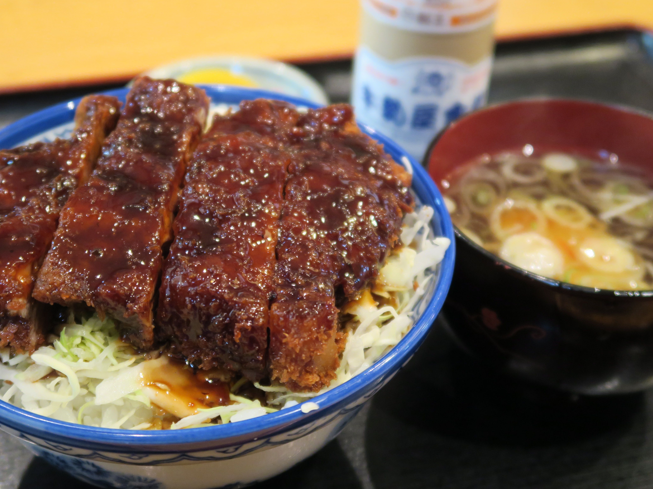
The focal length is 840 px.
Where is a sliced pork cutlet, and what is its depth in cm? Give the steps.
Position in the image: (329, 241)
Endpoints: (297, 388), (350, 110)
Span in pixels = √((350 - 297)² + (388 - 110)²) = 283 px
Actual span ≈ 8.0 cm
Depth = focal length × actual span / span in pixels = 840 × 8.0 / 283 = 23.7 cm
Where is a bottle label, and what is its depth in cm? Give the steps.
Position in the image: (415, 94)
Endpoints: (352, 99), (486, 90)
Span in pixels = √((486 - 352)² + (99 - 90)²) = 134 px
Actual span ≈ 5.7 cm
Depth = focal length × actual span / span in pixels = 840 × 5.7 / 134 = 35.7 cm
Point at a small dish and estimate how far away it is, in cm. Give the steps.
Position in the image: (244, 75)
Endpoints: (150, 71), (322, 89)
Span in pixels = √((322 - 150)² + (89 - 71)²) = 173 px
Actual span ≈ 8.2 cm
Depth = focal length × actual span / span in pixels = 840 × 8.2 / 173 = 39.8 cm
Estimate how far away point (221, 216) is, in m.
0.236
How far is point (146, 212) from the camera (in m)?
0.235
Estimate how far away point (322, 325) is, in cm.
22.4
